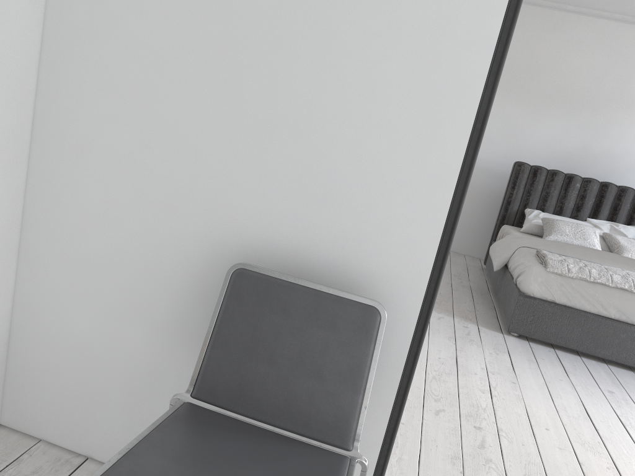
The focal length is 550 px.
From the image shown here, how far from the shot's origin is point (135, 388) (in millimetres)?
1663

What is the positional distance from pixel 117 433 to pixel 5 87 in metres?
1.06

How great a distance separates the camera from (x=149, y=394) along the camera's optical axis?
1.66 m

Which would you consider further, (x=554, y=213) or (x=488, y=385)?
(x=554, y=213)

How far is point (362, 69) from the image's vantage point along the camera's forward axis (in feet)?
4.45

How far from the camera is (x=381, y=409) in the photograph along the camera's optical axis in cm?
150

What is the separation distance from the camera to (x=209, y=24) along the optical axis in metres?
1.42

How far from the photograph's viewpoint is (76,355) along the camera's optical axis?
1.69 meters

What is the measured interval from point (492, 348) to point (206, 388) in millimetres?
2575

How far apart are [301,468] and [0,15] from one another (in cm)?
132

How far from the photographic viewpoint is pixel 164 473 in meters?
1.09

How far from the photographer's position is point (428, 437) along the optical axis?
2.31 m

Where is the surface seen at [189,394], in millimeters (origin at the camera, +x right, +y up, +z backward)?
(-325, -402, -1395)

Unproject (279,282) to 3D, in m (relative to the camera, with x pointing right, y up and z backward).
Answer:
(-0.10, -0.12, -1.37)

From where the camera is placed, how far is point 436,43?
1310 millimetres

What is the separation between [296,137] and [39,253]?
871 mm

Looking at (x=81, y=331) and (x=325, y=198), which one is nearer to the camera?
(x=325, y=198)

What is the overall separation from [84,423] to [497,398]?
2.00m

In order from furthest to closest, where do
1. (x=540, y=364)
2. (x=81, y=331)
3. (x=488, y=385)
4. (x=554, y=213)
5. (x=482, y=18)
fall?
(x=554, y=213), (x=540, y=364), (x=488, y=385), (x=81, y=331), (x=482, y=18)

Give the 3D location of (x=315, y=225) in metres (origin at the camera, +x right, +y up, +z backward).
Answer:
(-0.01, 0.03, -1.45)

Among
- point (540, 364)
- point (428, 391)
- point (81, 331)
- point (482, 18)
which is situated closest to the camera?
point (482, 18)

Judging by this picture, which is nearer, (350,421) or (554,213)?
(350,421)

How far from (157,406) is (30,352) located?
450 millimetres
